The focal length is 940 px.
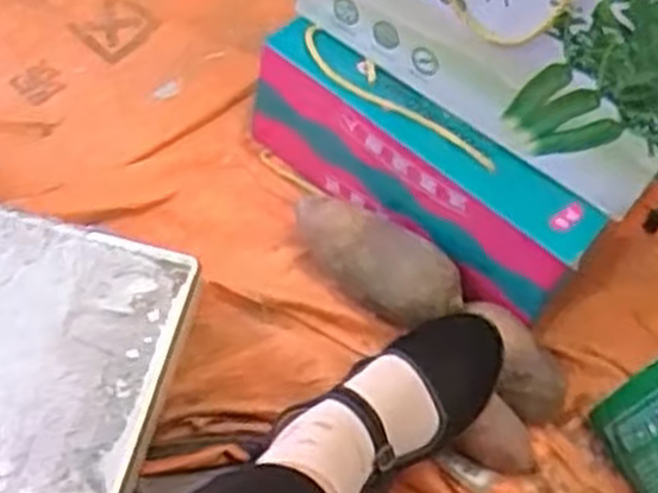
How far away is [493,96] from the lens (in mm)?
796

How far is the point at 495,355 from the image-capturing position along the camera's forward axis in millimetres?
768

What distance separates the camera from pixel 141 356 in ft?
2.34

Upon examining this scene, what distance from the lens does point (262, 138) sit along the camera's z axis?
0.96 metres

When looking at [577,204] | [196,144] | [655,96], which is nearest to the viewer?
[655,96]

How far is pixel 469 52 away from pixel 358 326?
0.26 meters

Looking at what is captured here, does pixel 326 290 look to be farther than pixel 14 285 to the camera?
Yes

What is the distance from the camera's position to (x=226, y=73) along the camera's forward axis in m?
0.99

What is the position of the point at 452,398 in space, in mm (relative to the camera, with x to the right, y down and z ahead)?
(97, 120, 762)

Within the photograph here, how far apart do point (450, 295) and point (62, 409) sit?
0.34m

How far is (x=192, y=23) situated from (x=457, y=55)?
0.37m

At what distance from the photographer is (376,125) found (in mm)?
831

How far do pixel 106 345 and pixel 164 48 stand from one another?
1.368 ft

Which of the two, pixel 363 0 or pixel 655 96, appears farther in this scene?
pixel 363 0

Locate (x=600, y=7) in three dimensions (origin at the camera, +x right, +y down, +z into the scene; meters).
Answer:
(0.192, -0.170, 0.671)

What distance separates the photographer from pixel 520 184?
798mm

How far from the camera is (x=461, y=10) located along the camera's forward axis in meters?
0.75

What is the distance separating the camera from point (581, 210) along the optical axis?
0.80 meters

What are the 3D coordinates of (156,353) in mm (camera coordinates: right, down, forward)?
(-132, 81, 714)

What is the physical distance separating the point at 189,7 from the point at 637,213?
534 mm

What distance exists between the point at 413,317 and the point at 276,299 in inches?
4.89

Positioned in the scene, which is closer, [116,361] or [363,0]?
[116,361]

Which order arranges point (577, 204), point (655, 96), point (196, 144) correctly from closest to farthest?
1. point (655, 96)
2. point (577, 204)
3. point (196, 144)
